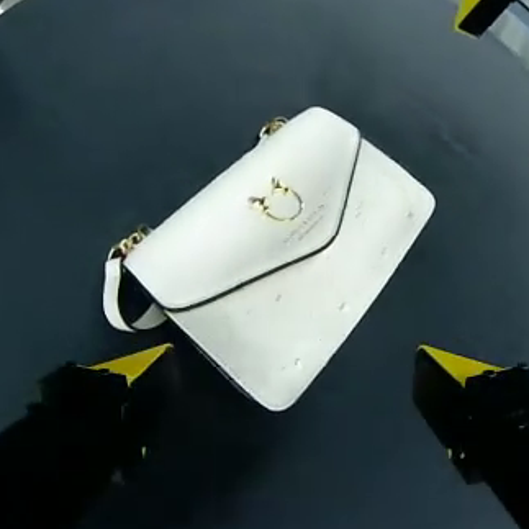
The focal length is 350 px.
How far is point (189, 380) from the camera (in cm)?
22.9
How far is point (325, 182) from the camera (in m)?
0.243
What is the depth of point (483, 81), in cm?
45.2
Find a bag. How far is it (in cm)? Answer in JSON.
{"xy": [279, 256], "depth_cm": 21.4}
